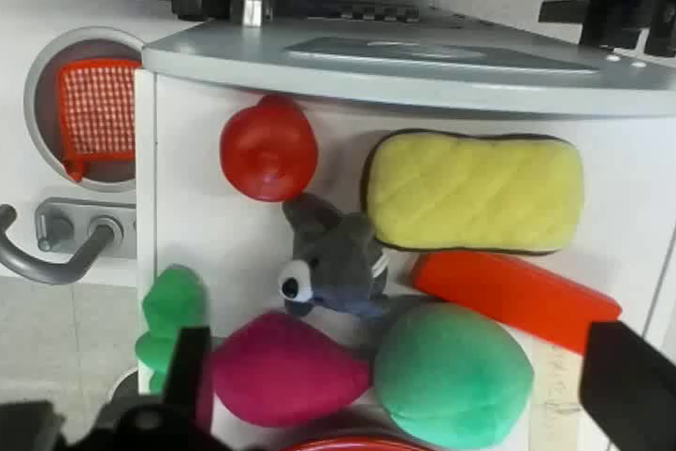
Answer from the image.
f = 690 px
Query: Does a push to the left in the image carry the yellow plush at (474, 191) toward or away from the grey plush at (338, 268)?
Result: toward
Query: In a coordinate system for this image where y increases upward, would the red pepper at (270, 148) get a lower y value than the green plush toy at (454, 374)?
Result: no
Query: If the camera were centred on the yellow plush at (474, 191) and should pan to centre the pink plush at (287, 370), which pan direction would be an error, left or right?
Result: right
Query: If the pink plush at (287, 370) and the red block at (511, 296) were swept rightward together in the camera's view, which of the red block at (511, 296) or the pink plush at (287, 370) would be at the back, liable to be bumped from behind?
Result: the pink plush
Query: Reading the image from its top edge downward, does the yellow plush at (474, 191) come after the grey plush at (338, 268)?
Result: no
